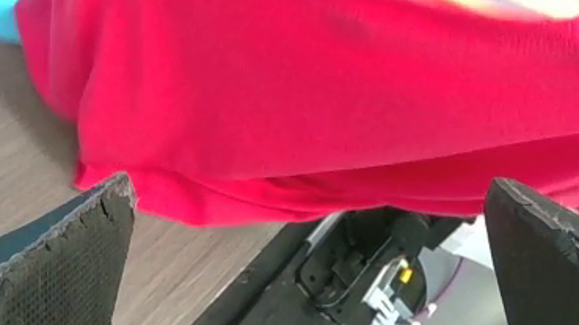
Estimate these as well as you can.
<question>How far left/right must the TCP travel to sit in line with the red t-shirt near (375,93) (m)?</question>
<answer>0.028m to the right</answer>
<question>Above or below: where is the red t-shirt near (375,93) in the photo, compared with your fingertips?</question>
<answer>above</answer>
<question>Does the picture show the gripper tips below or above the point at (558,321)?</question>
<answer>above</answer>
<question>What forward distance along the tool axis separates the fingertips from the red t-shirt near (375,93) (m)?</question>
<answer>0.128m</answer>
